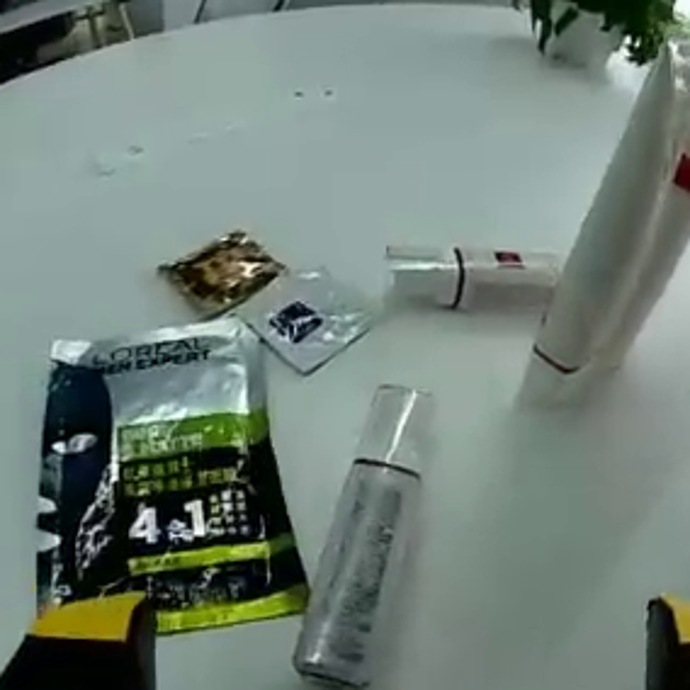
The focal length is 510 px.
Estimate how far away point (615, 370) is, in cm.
28.4
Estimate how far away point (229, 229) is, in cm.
33.2
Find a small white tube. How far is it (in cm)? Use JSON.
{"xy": [470, 275], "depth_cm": 28.0}
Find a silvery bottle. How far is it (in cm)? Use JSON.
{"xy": [363, 538], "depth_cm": 17.4}
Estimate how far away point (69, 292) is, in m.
0.278
